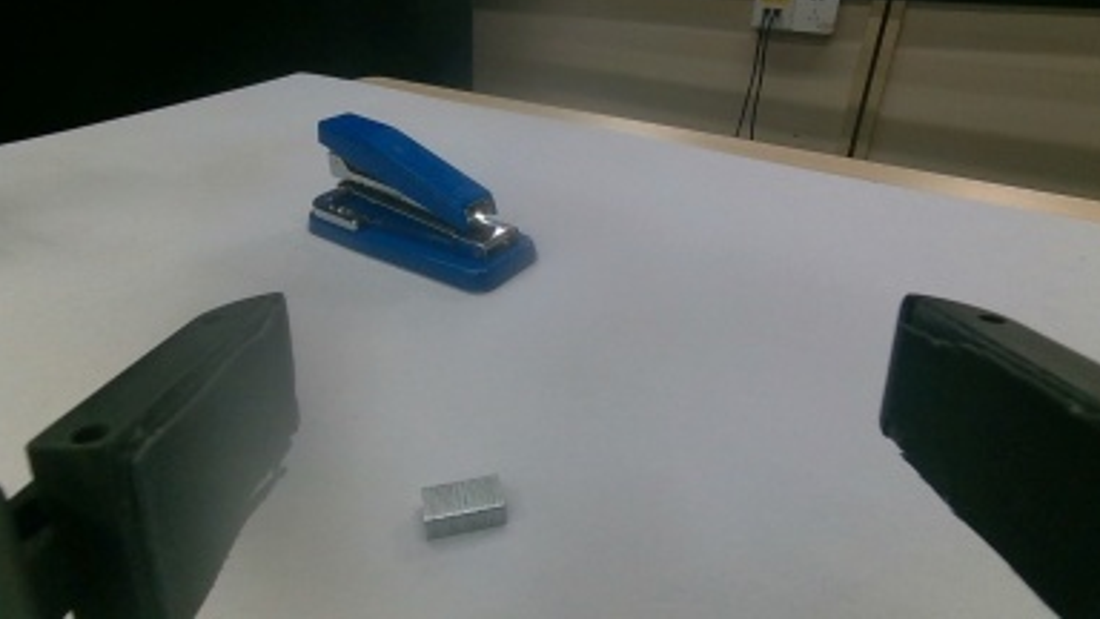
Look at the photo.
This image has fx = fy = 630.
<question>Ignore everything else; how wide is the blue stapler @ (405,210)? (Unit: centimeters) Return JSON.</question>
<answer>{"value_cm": 5.8}</answer>
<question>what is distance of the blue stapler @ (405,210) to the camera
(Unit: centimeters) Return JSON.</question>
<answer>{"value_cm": 32.3}</answer>
